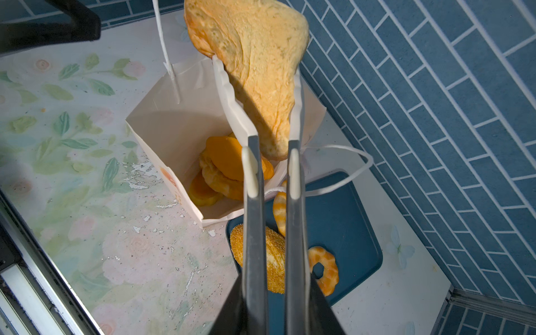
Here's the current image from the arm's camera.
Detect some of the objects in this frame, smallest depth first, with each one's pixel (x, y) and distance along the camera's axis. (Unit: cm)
crumb-coated bread roll: [275, 243]; 39.3 cm
blue tray: [338, 222]; 52.6 cm

